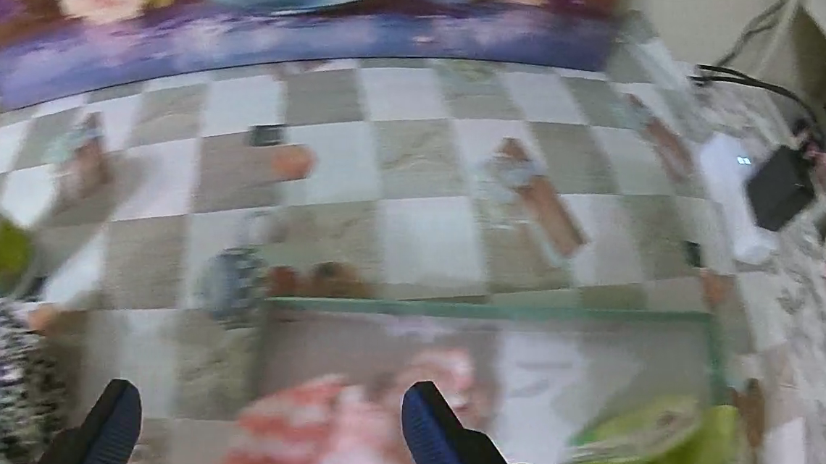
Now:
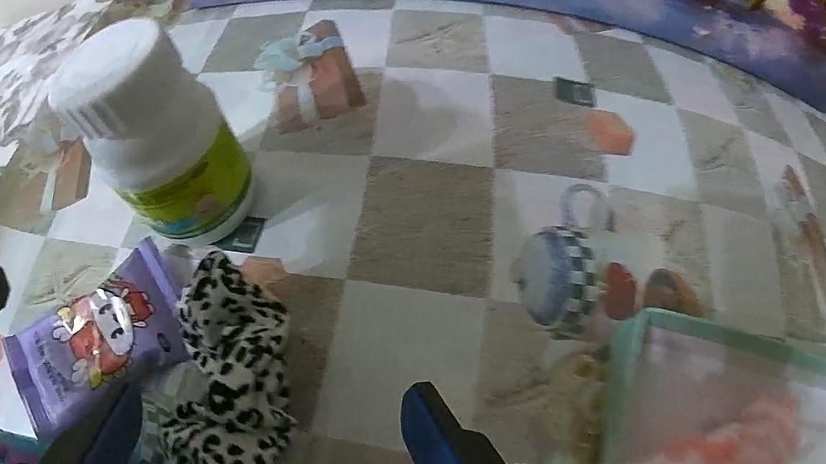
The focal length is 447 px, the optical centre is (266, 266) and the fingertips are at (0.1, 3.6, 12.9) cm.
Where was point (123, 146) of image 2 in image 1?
out of view
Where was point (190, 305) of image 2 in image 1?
out of view
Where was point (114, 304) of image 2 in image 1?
out of view
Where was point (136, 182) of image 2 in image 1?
out of view
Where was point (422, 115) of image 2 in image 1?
[145, 182]
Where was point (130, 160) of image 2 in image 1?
out of view
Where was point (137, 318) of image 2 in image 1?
out of view
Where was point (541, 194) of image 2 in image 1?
[225, 226]
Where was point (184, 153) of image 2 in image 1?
out of view
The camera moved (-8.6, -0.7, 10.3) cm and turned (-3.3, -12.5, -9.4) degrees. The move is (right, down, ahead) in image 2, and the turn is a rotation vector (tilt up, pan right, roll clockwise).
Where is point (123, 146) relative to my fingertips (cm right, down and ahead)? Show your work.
In image 1: out of view, so can't triangulate
Estimated depth ~ 14.9 cm
Right of the camera ~ -5.1 cm
Down from the camera ~ -4.3 cm
Offset = (right, down, depth) - fingertips = (-5.1, -4.3, 14.9) - (0.1, 3.6, 12.9) = (-5.2, -7.9, 2.0) cm
Between the fingers? no
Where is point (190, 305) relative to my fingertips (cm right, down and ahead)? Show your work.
In image 1: out of view, so can't triangulate
Estimated depth ~ 16.0 cm
Right of the camera = (x - centre x) * depth / focal length = (190 - 266) * 16.0 / 447 = -2.7 cm
Down from the camera = (y - centre y) * depth / focal length = (305 - 266) * 16.0 / 447 = 1.4 cm
Offset = (right, down, depth) - fingertips = (-2.7, 1.4, 16.0) - (0.1, 3.6, 12.9) = (-2.8, -2.2, 3.1) cm
Between the fingers? no
